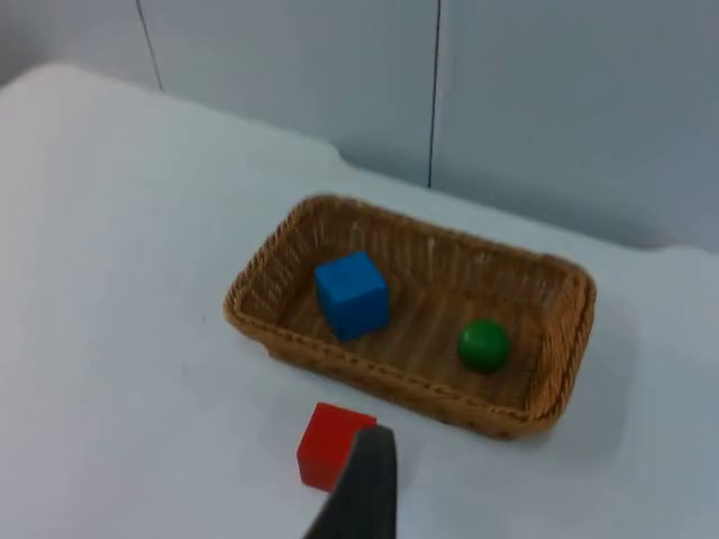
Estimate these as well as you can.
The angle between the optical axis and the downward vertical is 45 degrees.
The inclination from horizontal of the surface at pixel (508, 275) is 70 degrees.
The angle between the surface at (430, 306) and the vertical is 89 degrees.
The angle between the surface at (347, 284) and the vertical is 89 degrees.
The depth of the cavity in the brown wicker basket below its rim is 2.1 in.
